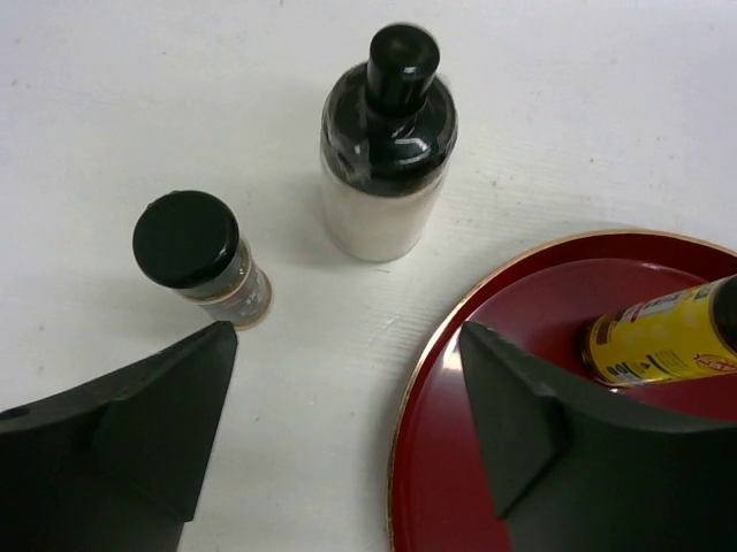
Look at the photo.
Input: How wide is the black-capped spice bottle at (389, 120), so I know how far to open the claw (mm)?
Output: 59 millimetres
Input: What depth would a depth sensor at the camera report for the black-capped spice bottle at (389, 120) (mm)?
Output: 177 millimetres
